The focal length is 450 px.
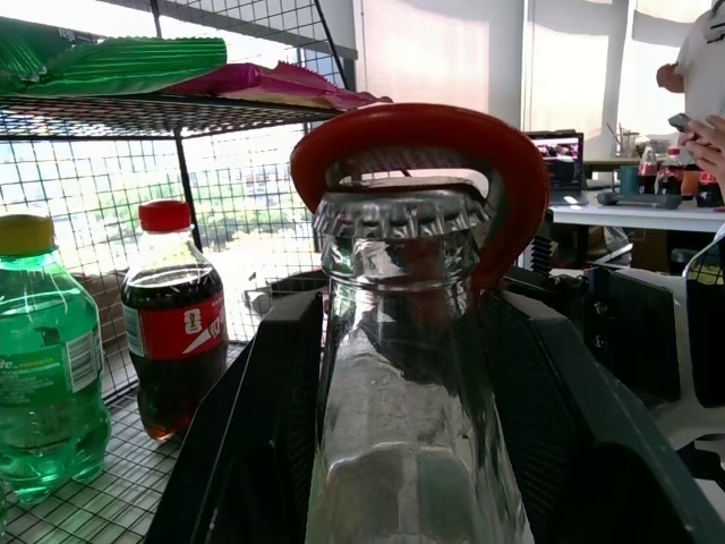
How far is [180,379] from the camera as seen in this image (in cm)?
29.6

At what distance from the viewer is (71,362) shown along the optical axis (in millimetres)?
247

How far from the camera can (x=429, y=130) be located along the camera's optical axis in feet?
0.235

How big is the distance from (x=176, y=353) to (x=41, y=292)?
0.272 feet

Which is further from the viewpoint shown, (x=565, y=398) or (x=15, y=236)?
(x=15, y=236)

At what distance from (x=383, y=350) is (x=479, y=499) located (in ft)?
0.111

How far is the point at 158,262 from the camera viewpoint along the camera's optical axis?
0.282 meters

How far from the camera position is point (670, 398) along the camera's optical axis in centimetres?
14.5

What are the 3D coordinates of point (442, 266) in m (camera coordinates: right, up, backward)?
(0.015, 0.001, -0.084)

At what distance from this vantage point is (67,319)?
246 mm

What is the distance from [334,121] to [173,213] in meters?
0.228

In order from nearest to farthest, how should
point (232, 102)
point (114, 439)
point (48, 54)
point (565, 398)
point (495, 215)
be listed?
1. point (565, 398)
2. point (495, 215)
3. point (48, 54)
4. point (232, 102)
5. point (114, 439)

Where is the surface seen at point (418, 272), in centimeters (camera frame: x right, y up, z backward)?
(1.0, 0.0, -8.4)

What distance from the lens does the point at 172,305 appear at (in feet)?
0.914

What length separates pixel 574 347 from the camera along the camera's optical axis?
0.071 meters

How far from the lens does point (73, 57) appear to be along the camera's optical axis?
13.0 centimetres

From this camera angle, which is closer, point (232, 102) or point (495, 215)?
point (495, 215)

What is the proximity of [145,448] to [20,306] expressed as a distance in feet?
0.437

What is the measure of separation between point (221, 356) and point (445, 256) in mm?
263

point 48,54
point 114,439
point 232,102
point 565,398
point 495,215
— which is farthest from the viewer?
point 114,439

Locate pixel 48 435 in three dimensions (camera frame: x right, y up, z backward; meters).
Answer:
(-0.180, -0.093, -0.252)
